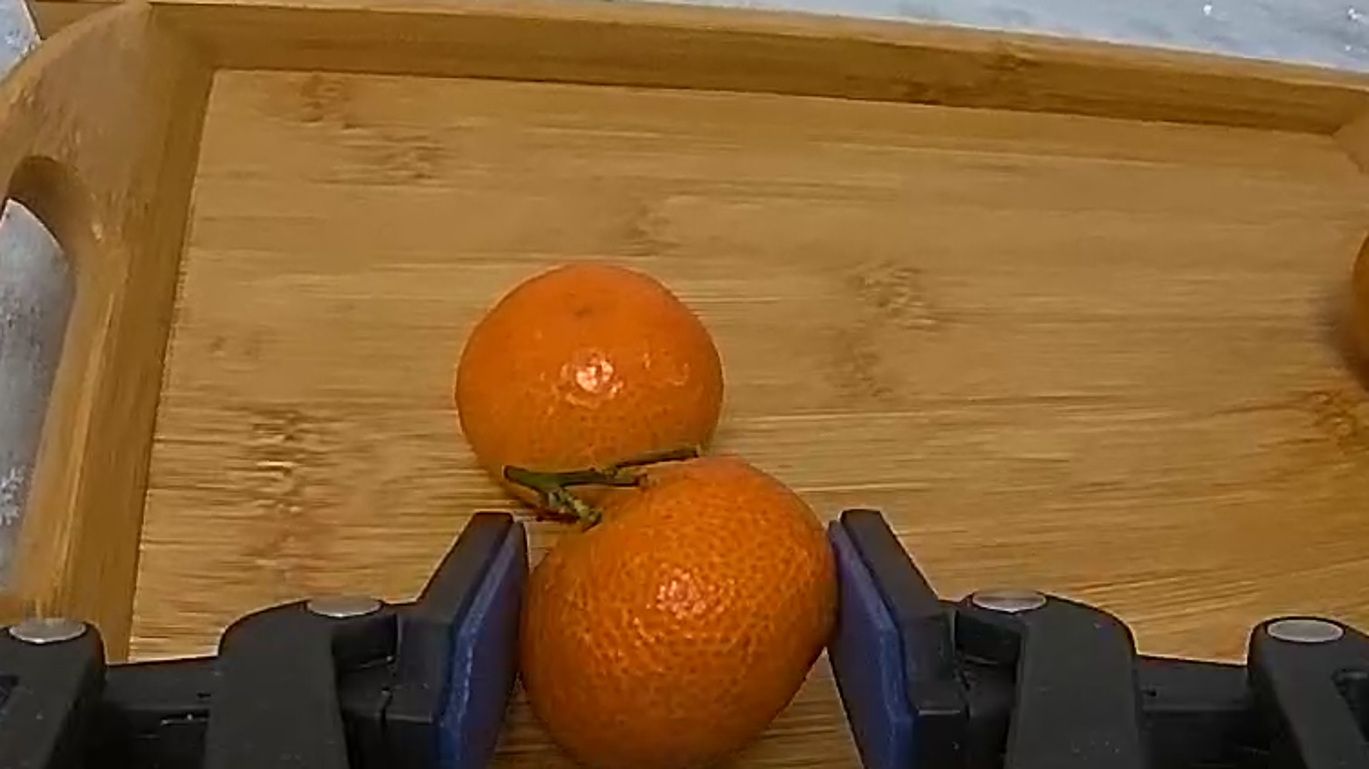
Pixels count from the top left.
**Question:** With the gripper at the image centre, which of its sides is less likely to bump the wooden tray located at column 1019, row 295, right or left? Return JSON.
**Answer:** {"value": "left"}

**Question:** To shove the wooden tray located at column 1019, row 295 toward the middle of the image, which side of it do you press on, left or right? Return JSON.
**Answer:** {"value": "right"}

